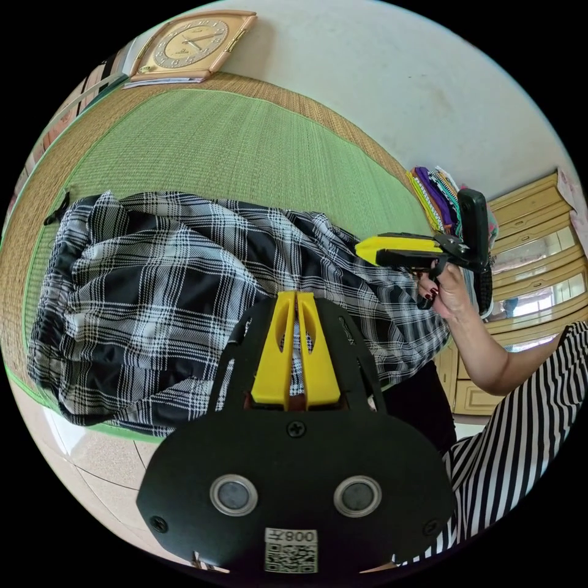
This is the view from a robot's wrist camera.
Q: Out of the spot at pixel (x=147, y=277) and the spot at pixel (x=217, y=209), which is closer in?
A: spot at pixel (x=147, y=277)
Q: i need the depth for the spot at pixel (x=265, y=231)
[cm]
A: 21.4
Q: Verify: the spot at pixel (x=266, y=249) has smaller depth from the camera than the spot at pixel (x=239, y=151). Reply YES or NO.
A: YES
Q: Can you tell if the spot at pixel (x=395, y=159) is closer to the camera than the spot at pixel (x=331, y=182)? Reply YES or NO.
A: NO
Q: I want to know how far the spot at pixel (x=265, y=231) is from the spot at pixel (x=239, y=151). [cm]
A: 21.7
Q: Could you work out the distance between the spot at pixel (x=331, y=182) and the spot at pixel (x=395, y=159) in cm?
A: 93.4
